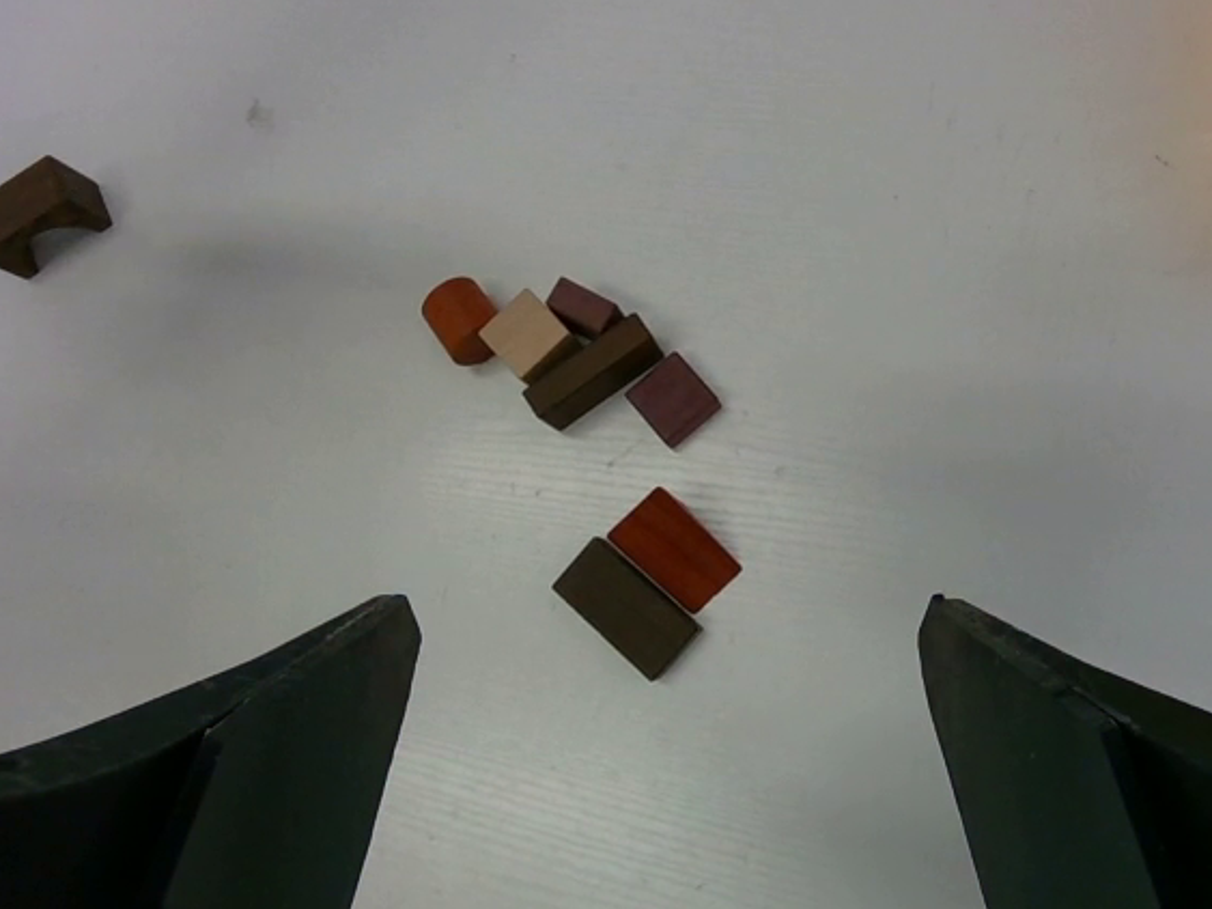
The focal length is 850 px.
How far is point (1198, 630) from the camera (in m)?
0.32
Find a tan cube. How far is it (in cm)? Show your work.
Position in the image: (528, 337)
Edge pixels: (503, 311), (553, 365)
Apparent size = sqrt((553 - 503)^2 + (365 - 311)^2) = 74 px
True size ≈ 3.2 cm
Depth = focal length * true size / apparent size = 850 * 3.2 / 74 = 36.8 cm
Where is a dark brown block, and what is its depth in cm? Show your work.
Position in the image: (618, 602)
Edge pixels: (573, 563), (679, 655)
Apparent size = sqrt((679 - 573)^2 + (655 - 563)^2) = 140 px
True size ≈ 5.9 cm
Depth = focal length * true size / apparent size = 850 * 5.9 / 140 = 35.8 cm
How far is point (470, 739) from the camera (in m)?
0.37
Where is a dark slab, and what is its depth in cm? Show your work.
Position in the image: (575, 304)
Edge pixels: (550, 295), (610, 325)
Apparent size = sqrt((610 - 550)^2 + (325 - 295)^2) = 67 px
True size ≈ 3.0 cm
Depth = focal length * true size / apparent size = 850 * 3.0 / 67 = 38.1 cm
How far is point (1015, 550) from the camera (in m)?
0.34
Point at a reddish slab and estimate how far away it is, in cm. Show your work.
Position in the image: (661, 537)
Edge pixels: (650, 576), (700, 526)
Apparent size = sqrt((700 - 650)^2 + (576 - 526)^2) = 71 px
True size ≈ 2.9 cm
Depth = focal length * true size / apparent size = 850 * 2.9 / 71 = 34.7 cm
